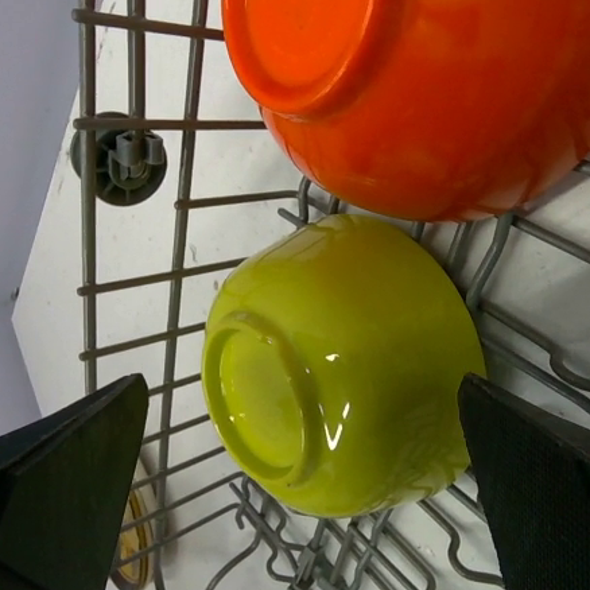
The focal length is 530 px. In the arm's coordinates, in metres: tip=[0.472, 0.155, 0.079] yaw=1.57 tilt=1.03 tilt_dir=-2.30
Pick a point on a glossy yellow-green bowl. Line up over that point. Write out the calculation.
Glossy yellow-green bowl: at (342, 344)
Spot straight below the gripper: (313, 368)
Error right in the image: about 0.005 m
Error up in the image: about 0.007 m
Image right, in the arm's axes = (cos(yaw), sin(yaw)) = (cos(1.57), sin(1.57)) = (0.001, 1.000)
Image up, in the arm's axes = (-sin(yaw), cos(yaw)) = (-1.000, 0.001)
Move = error right * image right + error up * image up = 0.005 * (0.001, 1.000) + 0.007 * (-1.000, 0.001) = (-0.007, 0.005) m
New position = tip + move = (0.472, 0.155) + (-0.007, 0.005) = (0.465, 0.160) m
Length of the move = sqrt((-0.007)^2 + 0.005^2) = 0.009 m
Lined up before moving (within 0.02 m)? 0.009 < 0.02, so yes
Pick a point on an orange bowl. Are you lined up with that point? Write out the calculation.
Orange bowl: at (430, 99)
Spot straight below the gripper: (313, 368)
Error right in the image: about 0.034 m
Error up in the image: about 0.070 m
Image right, in the arm's axes = (cos(yaw), sin(yaw)) = (cos(1.57), sin(1.57)) = (0.001, 1.000)
Image up, in the arm's axes = (-sin(yaw), cos(yaw)) = (-1.000, 0.001)
Move = error right * image right + error up * image up = 0.034 * (0.001, 1.000) + 0.070 * (-1.000, 0.001) = (-0.070, 0.034) m
New position = tip + move = (0.472, 0.155) + (-0.070, 0.034) = (0.402, 0.189) m
Length of the move = sqrt((-0.070)^2 + 0.034^2) = 0.078 m
Lined up (within 0.02 m)? 0.078 >= 0.02, so no
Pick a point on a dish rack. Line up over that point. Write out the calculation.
Dish rack: at (337, 566)
Spot straight below the gripper: (313, 368)
Error right in the image: about -0.051 m, ignoring height (the point only appears right of the landing spot because of the viewpoint)
Error up in the image: about -0.135 m
Image right, in the arm's axes = (cos(yaw), sin(yaw)) = (cos(1.57), sin(1.57)) = (0.001, 1.000)
Image up, in the arm's axes = (-sin(yaw), cos(yaw)) = (-1.000, 0.001)
Move = error right * image right + error up * image up = -0.051 * (0.001, 1.000) + (-0.135) * (-1.000, 0.001) = (0.135, -0.051) m
New position = tip + move = (0.472, 0.155) + (0.135, -0.051) = (0.607, 0.104) m
Length of the move = sqrt(0.135^2 + (-0.051)^2) = 0.144 m
Lined up before moving (within 0.02 m)? 0.144 >= 0.02, so no
